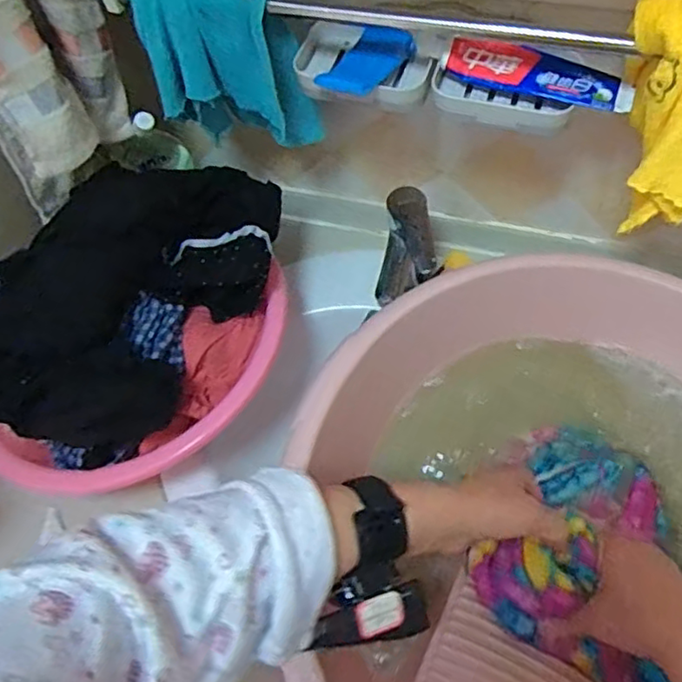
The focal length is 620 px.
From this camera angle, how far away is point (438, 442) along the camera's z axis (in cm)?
60.9

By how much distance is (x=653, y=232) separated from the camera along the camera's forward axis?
708 mm

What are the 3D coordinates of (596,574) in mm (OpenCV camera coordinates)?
(185, 162, 449)

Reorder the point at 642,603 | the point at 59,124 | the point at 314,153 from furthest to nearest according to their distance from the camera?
the point at 314,153
the point at 59,124
the point at 642,603

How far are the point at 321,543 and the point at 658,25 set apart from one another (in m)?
0.402

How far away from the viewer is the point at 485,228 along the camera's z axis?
79.9 cm

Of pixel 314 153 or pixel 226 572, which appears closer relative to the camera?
pixel 226 572

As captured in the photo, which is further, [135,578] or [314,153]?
[314,153]

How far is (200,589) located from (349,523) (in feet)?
0.311

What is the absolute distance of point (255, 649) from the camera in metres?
0.373

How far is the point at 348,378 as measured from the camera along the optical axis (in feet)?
1.777

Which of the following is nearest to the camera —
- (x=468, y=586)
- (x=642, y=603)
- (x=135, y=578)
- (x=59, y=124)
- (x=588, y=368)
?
(x=135, y=578)

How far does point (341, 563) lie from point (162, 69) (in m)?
0.459

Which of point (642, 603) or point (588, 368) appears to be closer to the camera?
point (642, 603)

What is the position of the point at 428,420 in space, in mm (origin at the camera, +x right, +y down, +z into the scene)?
(91, 73, 614)

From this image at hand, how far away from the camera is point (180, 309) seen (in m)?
0.664

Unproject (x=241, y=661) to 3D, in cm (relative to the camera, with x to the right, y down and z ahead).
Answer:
(-4.9, 16.7, 36.7)

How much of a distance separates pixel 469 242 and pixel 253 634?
58.5 cm

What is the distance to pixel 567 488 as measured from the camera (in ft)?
1.765

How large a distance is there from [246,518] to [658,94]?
0.405 meters

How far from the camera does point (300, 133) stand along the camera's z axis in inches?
25.20

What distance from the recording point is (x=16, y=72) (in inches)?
20.40

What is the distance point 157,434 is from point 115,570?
1.132ft
